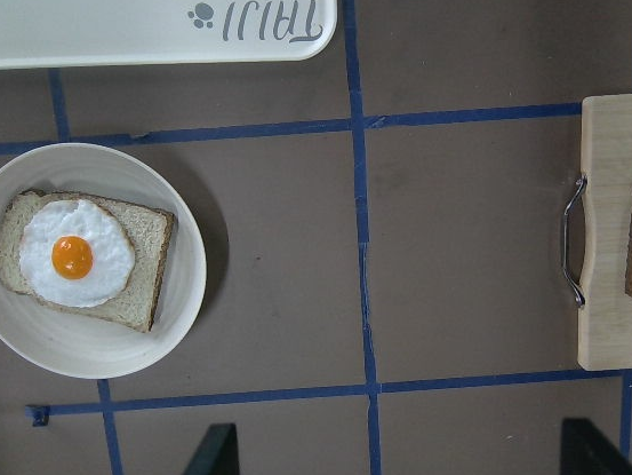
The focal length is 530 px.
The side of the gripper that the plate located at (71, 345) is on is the left.
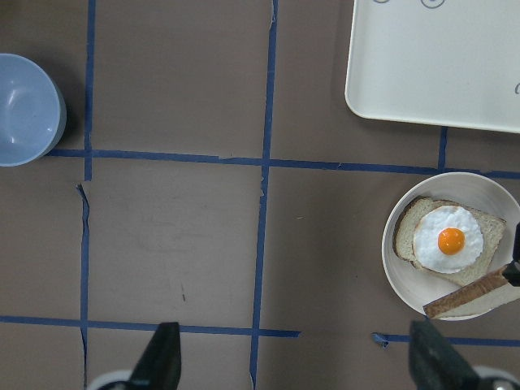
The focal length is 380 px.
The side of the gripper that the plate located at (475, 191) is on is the right.
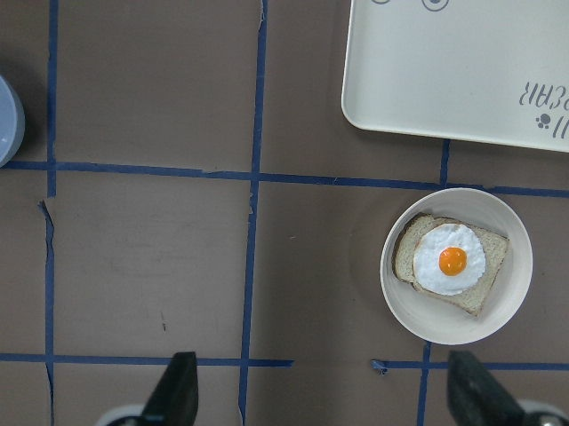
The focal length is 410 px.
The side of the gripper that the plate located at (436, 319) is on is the right.
